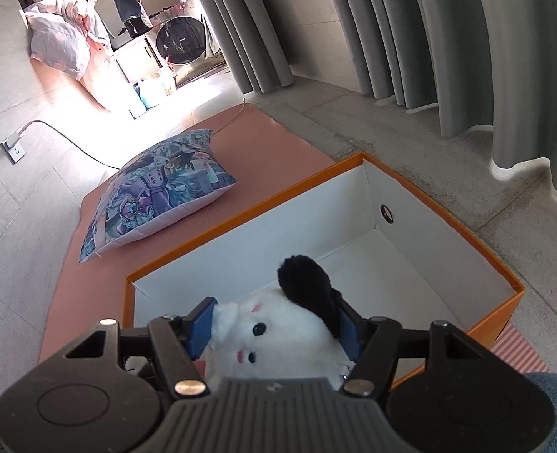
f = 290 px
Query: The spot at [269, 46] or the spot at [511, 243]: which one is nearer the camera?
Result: The spot at [511, 243]
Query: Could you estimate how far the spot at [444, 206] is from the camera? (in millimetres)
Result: 357 mm
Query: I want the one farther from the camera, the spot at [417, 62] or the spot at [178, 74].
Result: The spot at [178, 74]
